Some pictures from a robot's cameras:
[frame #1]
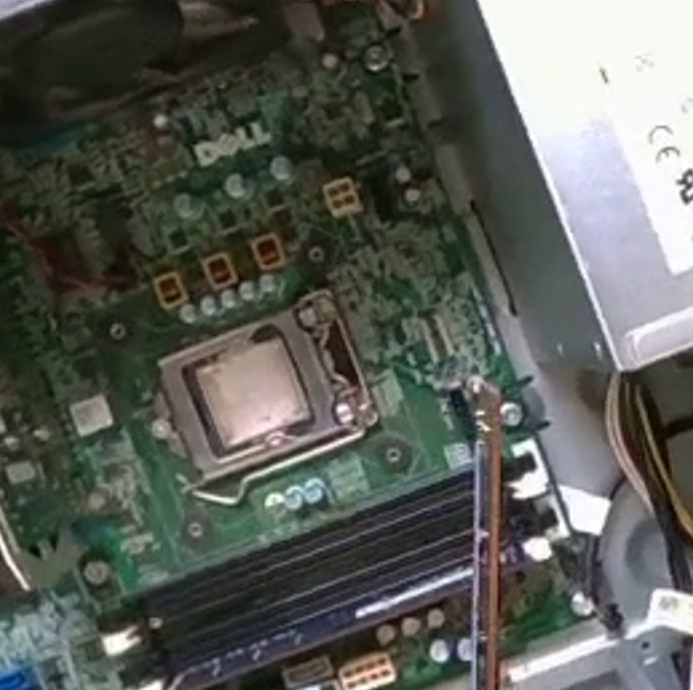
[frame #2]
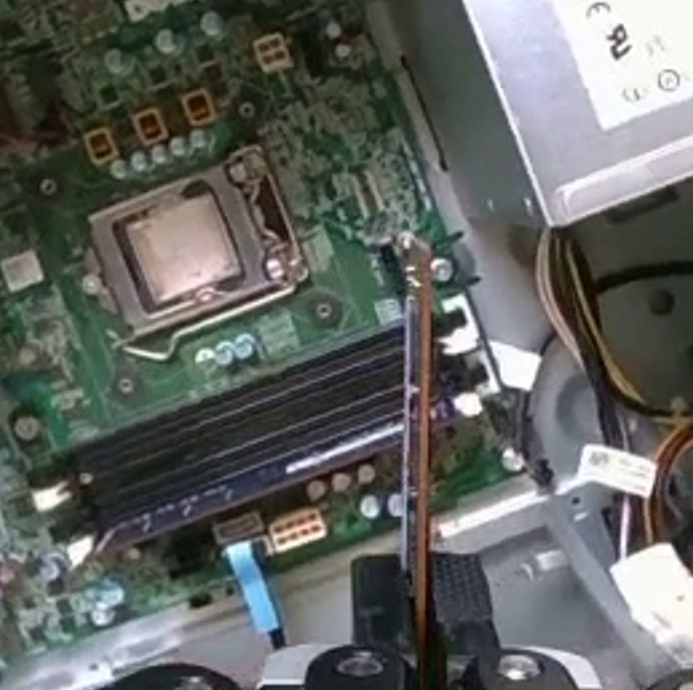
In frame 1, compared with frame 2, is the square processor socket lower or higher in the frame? lower
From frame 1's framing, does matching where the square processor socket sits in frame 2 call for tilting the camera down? yes
